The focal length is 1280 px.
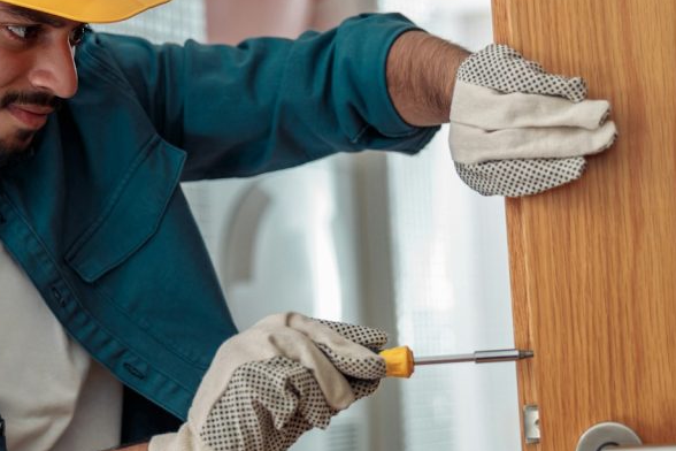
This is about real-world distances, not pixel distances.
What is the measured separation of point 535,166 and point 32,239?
1.82ft

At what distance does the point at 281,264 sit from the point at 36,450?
4.71 feet

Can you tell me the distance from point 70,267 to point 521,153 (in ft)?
1.74

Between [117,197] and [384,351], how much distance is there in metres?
0.42

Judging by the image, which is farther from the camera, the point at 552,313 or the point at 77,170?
the point at 77,170

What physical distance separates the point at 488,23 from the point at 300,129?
318cm

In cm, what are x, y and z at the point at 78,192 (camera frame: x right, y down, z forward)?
(-28, -4, 139)

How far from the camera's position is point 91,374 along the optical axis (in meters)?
1.39

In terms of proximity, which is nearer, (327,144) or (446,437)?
(327,144)

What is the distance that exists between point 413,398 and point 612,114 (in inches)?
80.8

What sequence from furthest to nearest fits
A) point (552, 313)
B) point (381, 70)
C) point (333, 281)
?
1. point (333, 281)
2. point (381, 70)
3. point (552, 313)

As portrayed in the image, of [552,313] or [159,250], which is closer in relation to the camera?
[552,313]

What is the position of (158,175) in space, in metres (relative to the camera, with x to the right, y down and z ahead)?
(-0.19, -0.05, 1.38)

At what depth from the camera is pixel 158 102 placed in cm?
148

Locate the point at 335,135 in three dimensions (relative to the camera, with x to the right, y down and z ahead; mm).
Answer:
(-3, -98, 1405)

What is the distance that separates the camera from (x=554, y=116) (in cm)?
103

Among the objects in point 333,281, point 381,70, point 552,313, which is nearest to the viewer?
point 552,313

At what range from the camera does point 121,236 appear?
1.37 metres

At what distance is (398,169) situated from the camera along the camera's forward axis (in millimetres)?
3080

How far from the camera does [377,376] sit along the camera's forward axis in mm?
1080

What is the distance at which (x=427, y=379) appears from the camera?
120 inches

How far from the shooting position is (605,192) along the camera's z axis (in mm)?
1045

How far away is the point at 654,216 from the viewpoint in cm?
104
